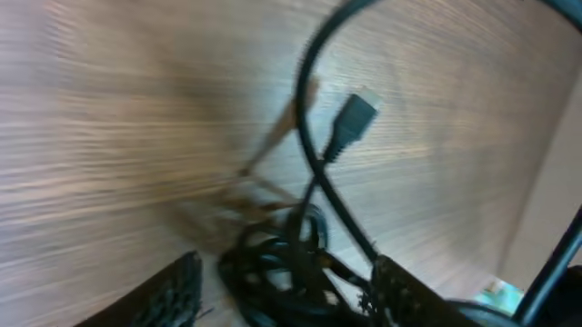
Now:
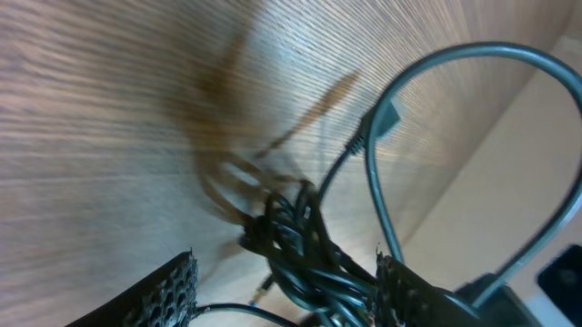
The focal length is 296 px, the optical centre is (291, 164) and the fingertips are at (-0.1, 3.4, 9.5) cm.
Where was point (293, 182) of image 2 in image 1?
[284, 207]
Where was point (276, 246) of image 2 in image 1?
[252, 279]
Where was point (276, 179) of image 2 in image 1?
[263, 208]
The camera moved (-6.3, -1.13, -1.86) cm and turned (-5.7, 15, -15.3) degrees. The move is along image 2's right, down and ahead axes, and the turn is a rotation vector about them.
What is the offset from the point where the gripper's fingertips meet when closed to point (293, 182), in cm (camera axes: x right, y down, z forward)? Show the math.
Same point in image 1: (284, 207)
Lens distortion: small
Corrected for the turn = (284, 207) rotated by (5.7, -15, 15.3) degrees = (198, 165)
Shift in x = 198 - 293 = -95 px
Pixels from centre = 198 - 291 = -93 px
Depth = (focal length * move right - pixels from centre * move ahead) / shift = (296 * (-6.3) - (-93) * (-1.86)) / (-95) = (-1864.8 - 172.98) / (-95) = -2037.78 / (-95) = 21.5 cm
Right of the camera = (x - centre x) * depth / focal length = (293 - 291) * 21.5 / 296 = 0.1 cm
Down from the camera = (y - centre y) * depth / focal length = (182 - 164) * 21.5 / 296 = 1.3 cm
From the fingertips = (right, down, depth) - fingertips = (0.1, 1.3, 21.5) - (-0.1, 3.4, 9.5) = (0.2, -2.1, 12.0) cm
Between the fingers? no
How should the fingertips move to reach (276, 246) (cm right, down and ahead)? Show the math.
Same point in image 1: (252, 279)
Lens distortion: small
Corrected for the turn = (252, 279) rotated by (5.7, -15, 15.3) degrees = (144, 229)
Shift in x = 144 - 276 = -132 px
Pixels from centre = 144 - 291 = -147 px
Depth = (focal length * move right - pixels from centre * move ahead) / shift = (296 * (-6.3) - (-147) * (-1.86)) / (-132) = (-1864.8 - 273.42) / (-132) = -2138.22 / (-132) = 16.2 cm
Right of the camera = (x - centre x) * depth / focal length = (276 - 291) * 16.2 / 296 = -0.8 cm
Down from the camera = (y - centre y) * depth / focal length = (246 - 164) * 16.2 / 296 = 4.5 cm
From the fingertips = (right, down, depth) - fingertips = (-0.8, 4.5, 16.2) - (-0.1, 3.4, 9.5) = (-0.7, 1.1, 6.7) cm
Between the fingers? no
